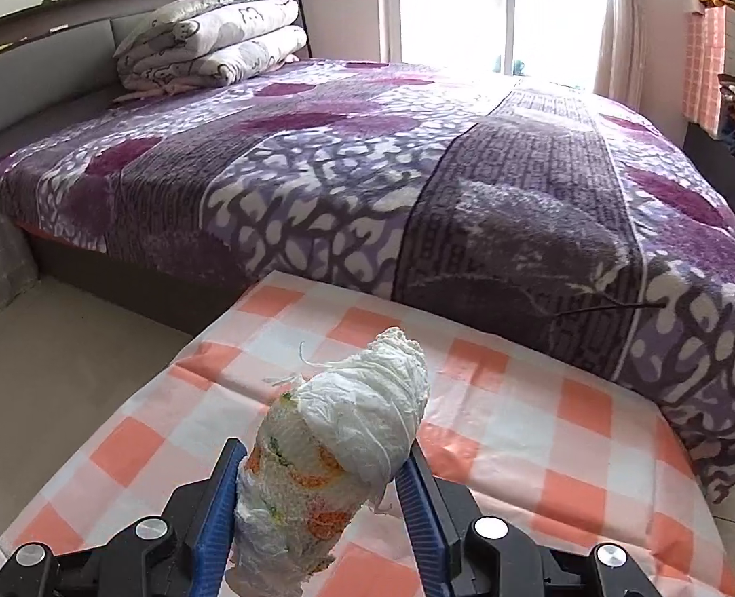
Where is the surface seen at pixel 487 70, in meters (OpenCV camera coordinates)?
(0.720, -1.338, 2.112)

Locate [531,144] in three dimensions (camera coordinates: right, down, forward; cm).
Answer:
(26.8, -25.3, 61.2)

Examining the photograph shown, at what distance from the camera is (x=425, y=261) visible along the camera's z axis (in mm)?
434

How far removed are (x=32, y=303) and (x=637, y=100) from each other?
2.63 m

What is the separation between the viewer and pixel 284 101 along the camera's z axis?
94.7cm

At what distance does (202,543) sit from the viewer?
64 millimetres

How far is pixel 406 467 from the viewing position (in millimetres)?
97

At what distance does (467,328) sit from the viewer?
1.359 feet

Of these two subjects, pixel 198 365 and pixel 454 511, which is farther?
pixel 198 365

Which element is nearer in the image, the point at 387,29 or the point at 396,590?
the point at 396,590

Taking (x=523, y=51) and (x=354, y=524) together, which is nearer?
(x=354, y=524)

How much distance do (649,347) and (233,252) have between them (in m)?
0.51

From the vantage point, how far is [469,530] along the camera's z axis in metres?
0.07

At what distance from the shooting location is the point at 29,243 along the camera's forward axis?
0.91 m

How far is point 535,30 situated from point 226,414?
95.77 inches

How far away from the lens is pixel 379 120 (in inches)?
28.48

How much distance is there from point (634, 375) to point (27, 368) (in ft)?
3.58

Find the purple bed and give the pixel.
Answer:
[391,175]
